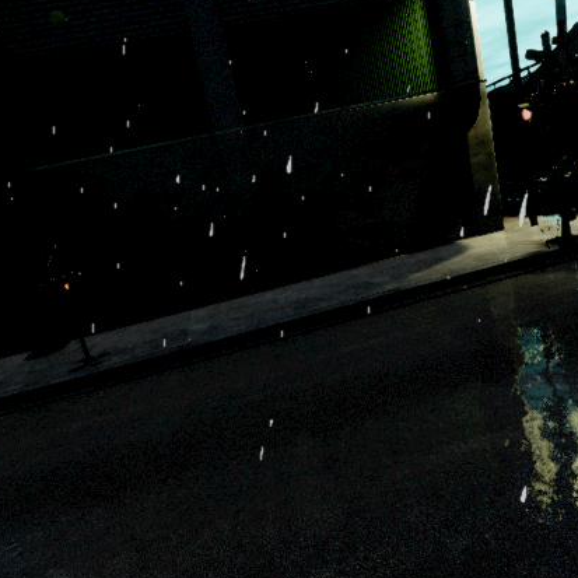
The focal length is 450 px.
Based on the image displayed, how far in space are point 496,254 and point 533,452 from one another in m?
8.68

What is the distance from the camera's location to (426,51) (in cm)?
1414

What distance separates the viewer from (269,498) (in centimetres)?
466

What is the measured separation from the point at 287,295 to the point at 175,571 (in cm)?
911

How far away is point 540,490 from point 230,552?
2.81 meters

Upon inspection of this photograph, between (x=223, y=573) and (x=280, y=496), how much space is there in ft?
3.21

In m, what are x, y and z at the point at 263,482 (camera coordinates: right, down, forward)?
(-0.28, 2.12, 4.96)

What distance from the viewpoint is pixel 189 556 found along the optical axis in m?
4.13

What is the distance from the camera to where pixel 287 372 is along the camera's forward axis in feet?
25.8

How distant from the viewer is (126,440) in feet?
22.1

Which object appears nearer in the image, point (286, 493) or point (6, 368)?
point (286, 493)

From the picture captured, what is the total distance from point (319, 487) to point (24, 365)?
9912mm

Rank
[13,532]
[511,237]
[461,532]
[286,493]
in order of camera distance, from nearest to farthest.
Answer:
[461,532]
[286,493]
[13,532]
[511,237]

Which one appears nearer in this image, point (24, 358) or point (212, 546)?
point (212, 546)

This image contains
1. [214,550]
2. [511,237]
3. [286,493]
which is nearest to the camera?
[214,550]

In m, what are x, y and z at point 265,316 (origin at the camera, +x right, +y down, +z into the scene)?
(-0.58, 0.69, 10.98)

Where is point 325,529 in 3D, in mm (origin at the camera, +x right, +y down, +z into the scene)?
(329, 2169, 4063)

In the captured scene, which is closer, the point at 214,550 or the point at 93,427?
the point at 214,550

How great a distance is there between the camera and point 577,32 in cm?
999

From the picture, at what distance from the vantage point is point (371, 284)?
11804 millimetres

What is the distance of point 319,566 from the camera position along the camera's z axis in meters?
3.69

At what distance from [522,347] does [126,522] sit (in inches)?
230

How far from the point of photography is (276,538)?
13.5 ft
